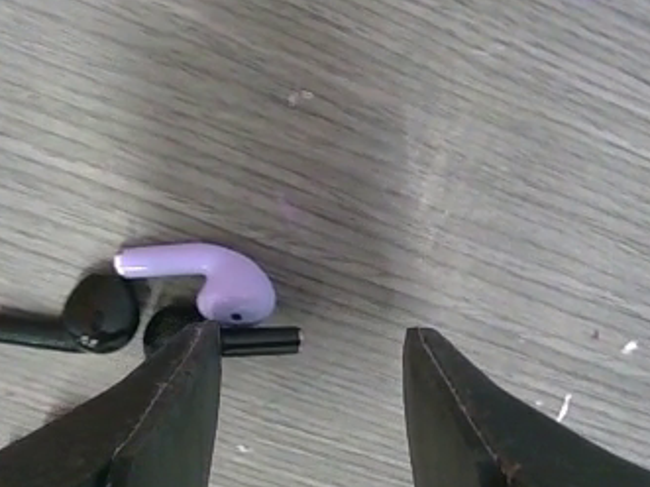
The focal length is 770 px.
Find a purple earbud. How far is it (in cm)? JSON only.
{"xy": [238, 291], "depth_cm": 16.1}
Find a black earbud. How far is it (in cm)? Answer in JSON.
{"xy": [99, 321], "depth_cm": 15.7}
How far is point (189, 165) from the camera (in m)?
0.154
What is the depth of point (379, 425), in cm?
17.8
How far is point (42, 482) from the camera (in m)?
0.075
